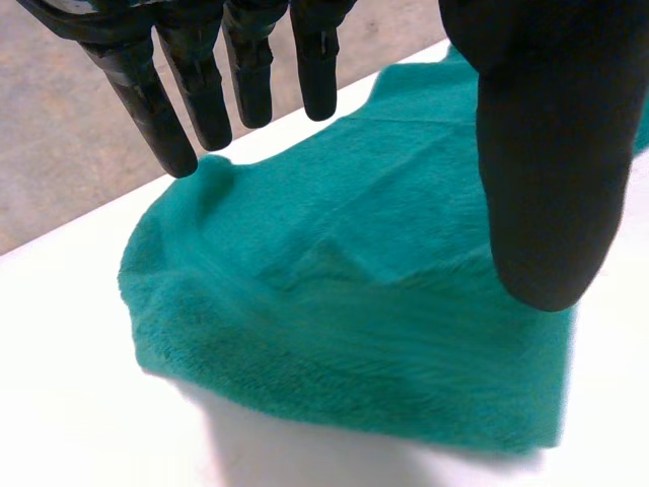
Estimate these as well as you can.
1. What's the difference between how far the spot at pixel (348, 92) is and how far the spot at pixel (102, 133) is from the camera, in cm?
about 10.1 cm
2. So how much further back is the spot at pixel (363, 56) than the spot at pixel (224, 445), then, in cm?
about 46.0 cm
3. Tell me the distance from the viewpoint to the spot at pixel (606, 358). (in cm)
about 26.4 cm
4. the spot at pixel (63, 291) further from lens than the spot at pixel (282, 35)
no
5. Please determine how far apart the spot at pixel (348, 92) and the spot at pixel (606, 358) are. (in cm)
about 56.8 cm
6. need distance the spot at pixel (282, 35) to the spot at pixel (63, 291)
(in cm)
about 50.3 cm
